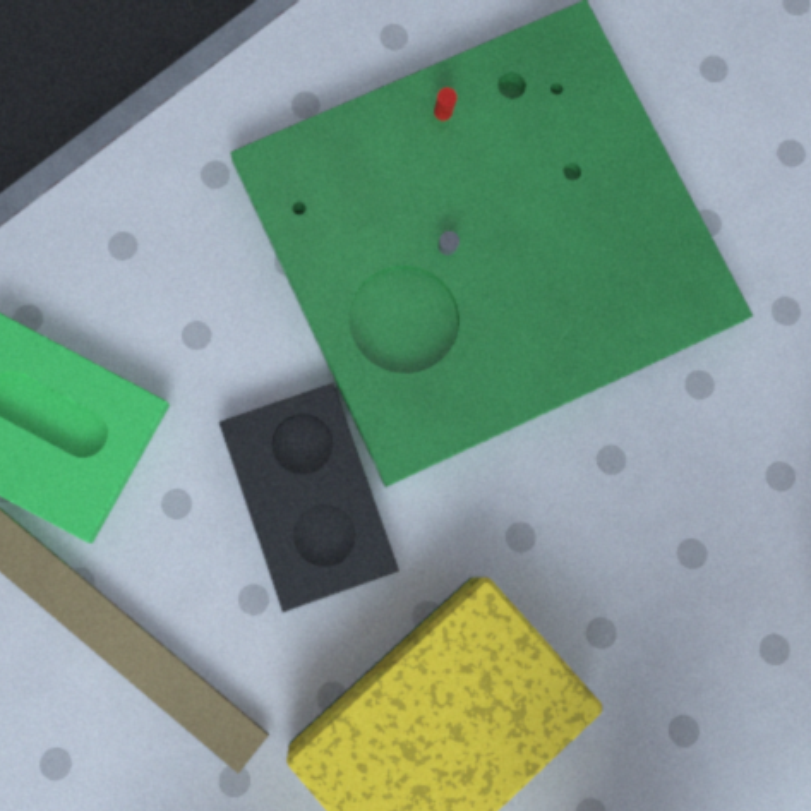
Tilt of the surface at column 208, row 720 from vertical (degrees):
90
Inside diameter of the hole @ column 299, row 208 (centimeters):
0.6
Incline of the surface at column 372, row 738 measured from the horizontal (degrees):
0
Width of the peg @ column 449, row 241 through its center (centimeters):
0.8
